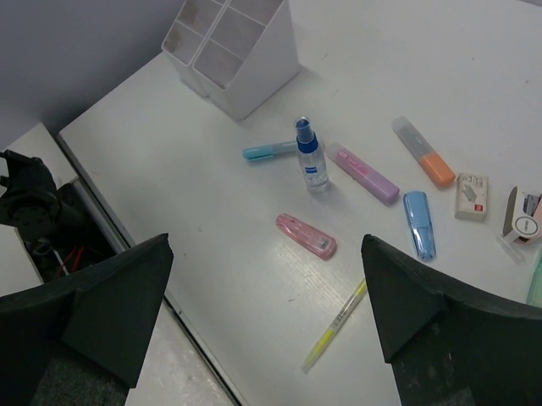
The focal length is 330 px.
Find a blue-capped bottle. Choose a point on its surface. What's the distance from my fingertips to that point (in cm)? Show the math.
Where the fingertips would meet: at (265, 243), depth ≈ 14.9 cm
Blue-capped bottle: at (311, 156), depth ≈ 37.9 cm
Ahead = object depth - fingertip depth = 37.9 - 14.9 = 23.0 cm
Right of the fingertips ≈ 4.3 cm
Down from the fingertips ≈ -6.9 cm
Distance = √(ahead² + right² + down²) = √(23.0² + 4.3² + (-6.9)²) = 24.4 cm
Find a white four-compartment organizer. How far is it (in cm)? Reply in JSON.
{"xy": [230, 48], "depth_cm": 49.3}
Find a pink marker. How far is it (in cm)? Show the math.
Location: (381, 188)
Edges: (329, 145), (396, 199)
Size in the image = √((396 - 329)² + (199 - 145)²) = 86 px
Real size ≈ 11.9 cm
Distance = focal length · real size / size in the image = 330 · 11.9 / 86 = 45.7 cm
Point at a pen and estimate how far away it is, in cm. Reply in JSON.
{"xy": [354, 299], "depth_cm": 37.3}
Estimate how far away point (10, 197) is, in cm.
37.0
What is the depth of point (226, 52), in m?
0.499
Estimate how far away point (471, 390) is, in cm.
6.8
